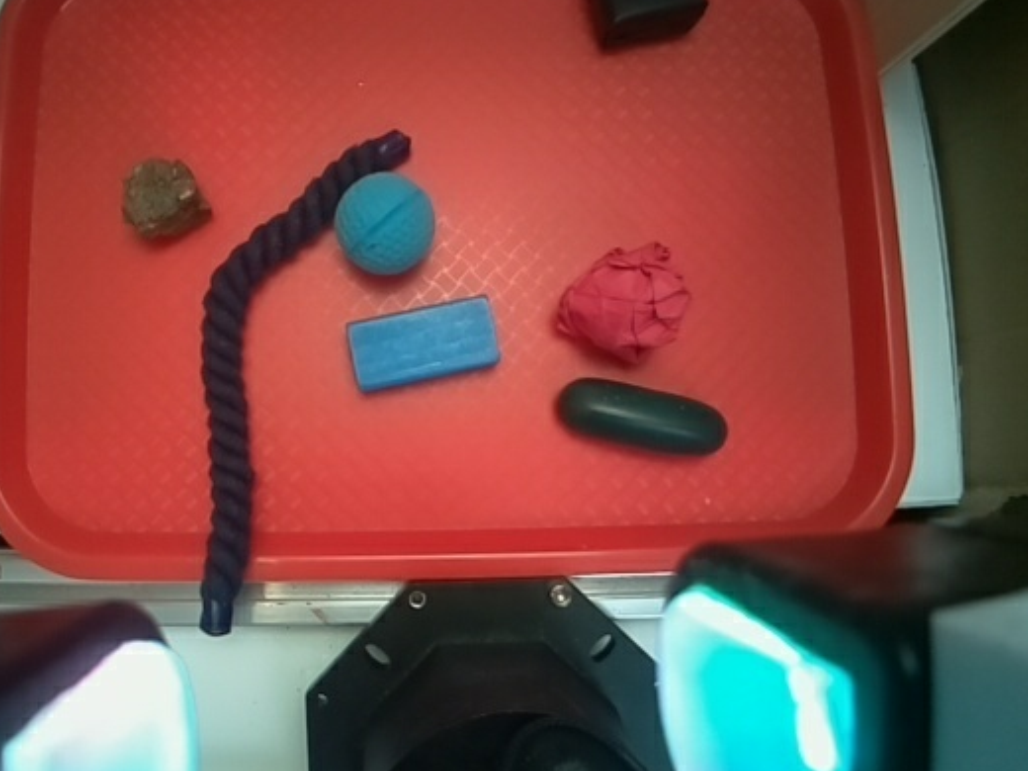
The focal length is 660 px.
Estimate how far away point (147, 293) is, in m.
0.28
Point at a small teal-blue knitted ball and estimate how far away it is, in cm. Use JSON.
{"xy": [382, 222], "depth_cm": 25.4}
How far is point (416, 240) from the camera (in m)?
0.26
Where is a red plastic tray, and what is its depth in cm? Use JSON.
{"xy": [242, 54], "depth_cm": 29.3}
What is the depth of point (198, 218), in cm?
28.2
